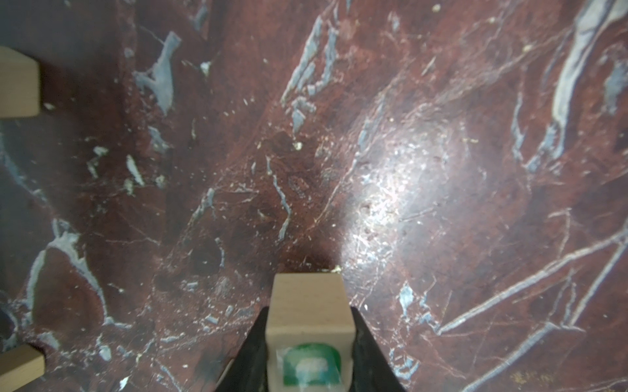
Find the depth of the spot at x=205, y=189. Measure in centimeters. It's roughly 9.6 centimeters from the lens.
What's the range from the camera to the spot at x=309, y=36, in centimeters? 7.6 centimeters or so.
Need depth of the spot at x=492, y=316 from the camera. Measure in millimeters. The camera is 119 millimeters from the spot at x=492, y=316.
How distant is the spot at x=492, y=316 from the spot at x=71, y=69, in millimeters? roughly 217 millimeters
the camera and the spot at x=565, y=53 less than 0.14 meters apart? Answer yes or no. yes
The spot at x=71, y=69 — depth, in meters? 0.080 meters, roughly.
